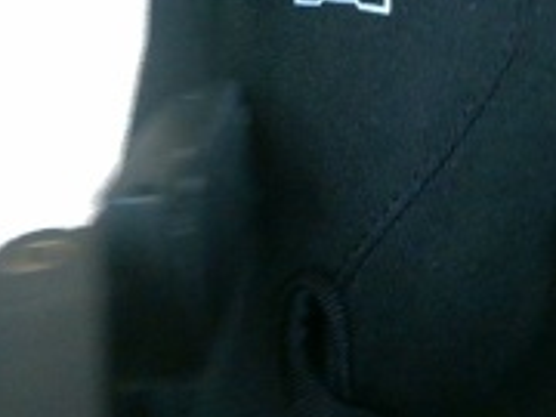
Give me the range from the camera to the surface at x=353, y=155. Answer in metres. Roughly 0.095 metres from the viewpoint.
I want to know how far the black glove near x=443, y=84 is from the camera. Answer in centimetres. It's about 9.0 centimetres away.
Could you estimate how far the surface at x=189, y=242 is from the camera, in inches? Approximately 3.0 inches.
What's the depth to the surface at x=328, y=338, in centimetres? The surface at x=328, y=338 sits about 9.9 centimetres away.
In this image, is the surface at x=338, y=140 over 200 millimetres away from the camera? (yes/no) no
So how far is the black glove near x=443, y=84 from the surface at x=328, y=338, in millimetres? Roughly 40 millimetres.
